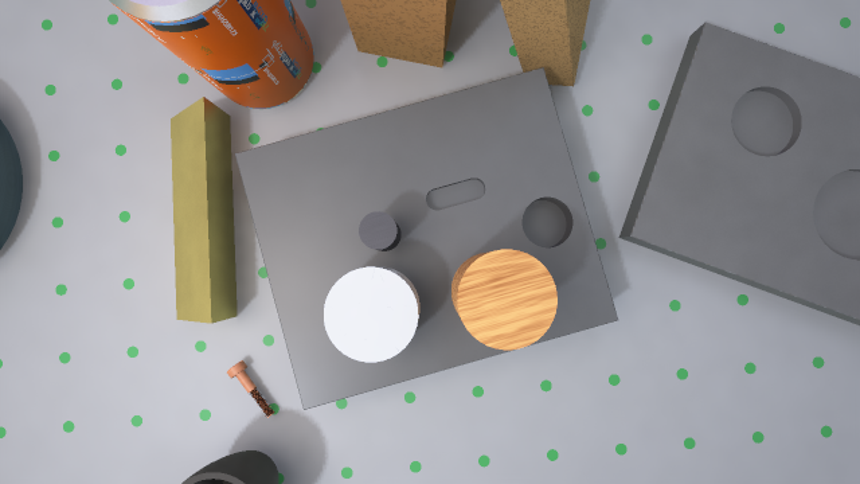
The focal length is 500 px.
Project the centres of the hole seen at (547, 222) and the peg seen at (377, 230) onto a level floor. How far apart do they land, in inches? 3.5 inches
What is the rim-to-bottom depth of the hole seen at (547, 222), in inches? 0.5 inches
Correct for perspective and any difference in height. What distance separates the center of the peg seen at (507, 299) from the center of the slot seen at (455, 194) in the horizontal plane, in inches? 2.2 inches
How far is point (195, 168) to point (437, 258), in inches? 5.9 inches
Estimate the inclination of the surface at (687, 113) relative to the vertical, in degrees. 90 deg
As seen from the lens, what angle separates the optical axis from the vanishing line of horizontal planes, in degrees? 88 deg
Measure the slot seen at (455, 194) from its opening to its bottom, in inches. 0.2 inches
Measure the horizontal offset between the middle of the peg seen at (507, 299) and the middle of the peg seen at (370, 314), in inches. 2.4 inches
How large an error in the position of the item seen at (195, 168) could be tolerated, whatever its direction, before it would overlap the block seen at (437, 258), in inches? 0.7 inches
